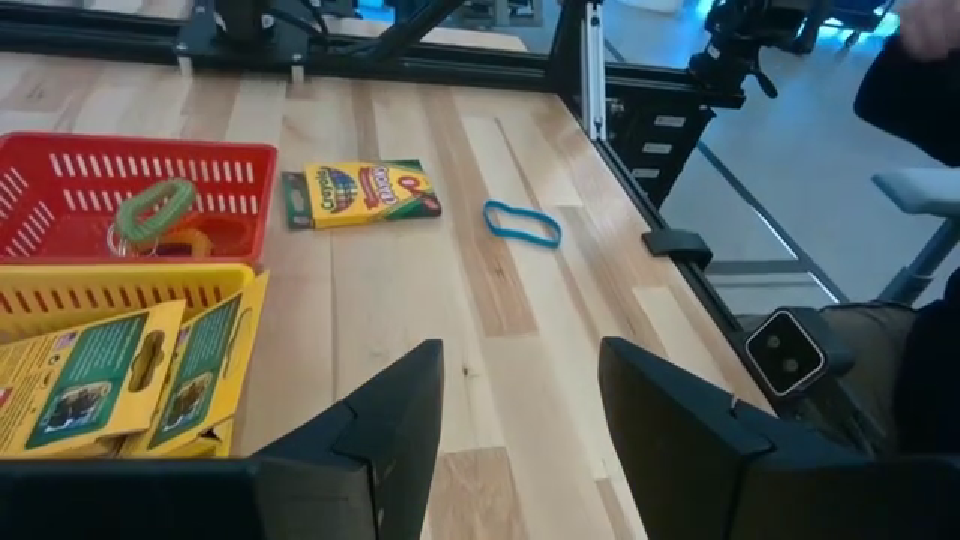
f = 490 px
If this photo were flipped left-to-right, on which side would the yellow-and-green crayon box near column 81, row 372 appear, right or left?

Right.

Suppose the red basket near column 71, row 174 moved straight down the image without any sideways drift. Would it end up in the left half of the frame?

Yes.

